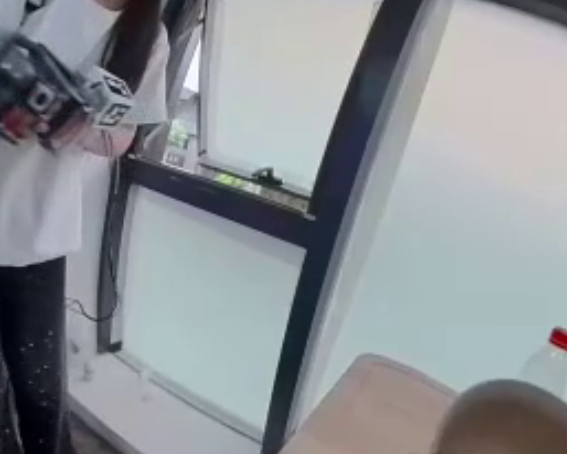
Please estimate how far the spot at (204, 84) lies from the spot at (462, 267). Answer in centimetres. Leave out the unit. 125.7
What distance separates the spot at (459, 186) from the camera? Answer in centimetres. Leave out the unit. 81.9
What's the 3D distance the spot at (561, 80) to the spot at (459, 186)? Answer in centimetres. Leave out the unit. 43.0
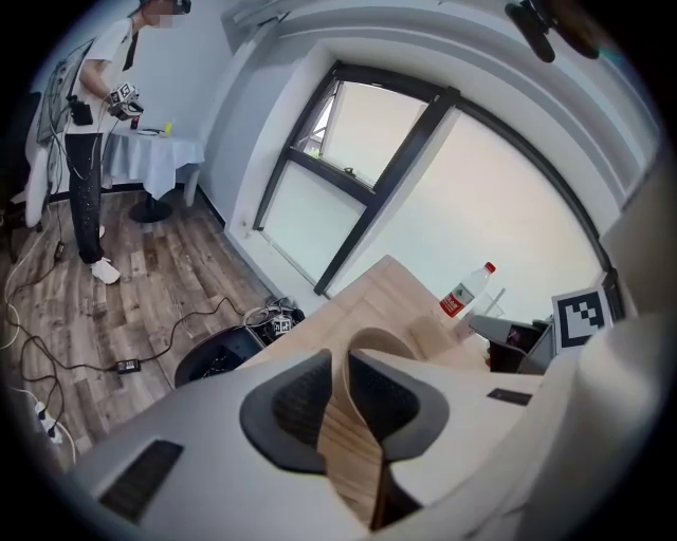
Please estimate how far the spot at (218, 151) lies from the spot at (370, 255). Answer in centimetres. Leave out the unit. 176.2
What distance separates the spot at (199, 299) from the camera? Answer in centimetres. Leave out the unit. 76.7
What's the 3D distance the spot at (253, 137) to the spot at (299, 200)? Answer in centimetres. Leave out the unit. 59.9
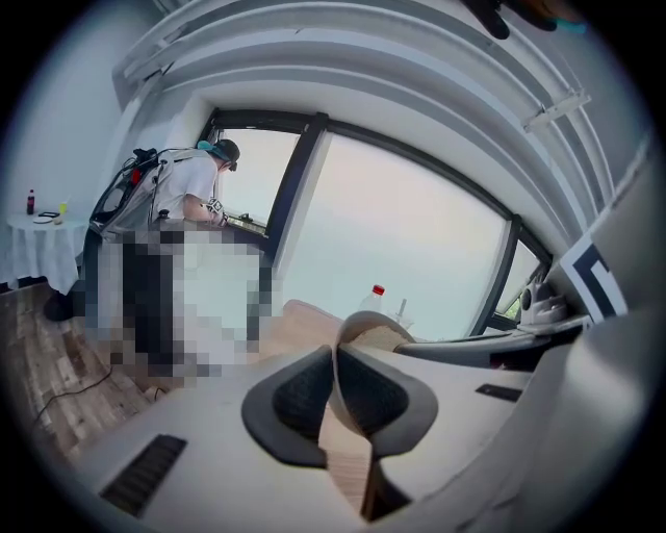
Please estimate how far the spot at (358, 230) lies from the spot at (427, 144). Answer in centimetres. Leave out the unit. 68.3
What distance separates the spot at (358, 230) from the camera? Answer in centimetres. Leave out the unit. 93.4
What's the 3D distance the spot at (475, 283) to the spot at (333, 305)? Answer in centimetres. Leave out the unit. 107.2
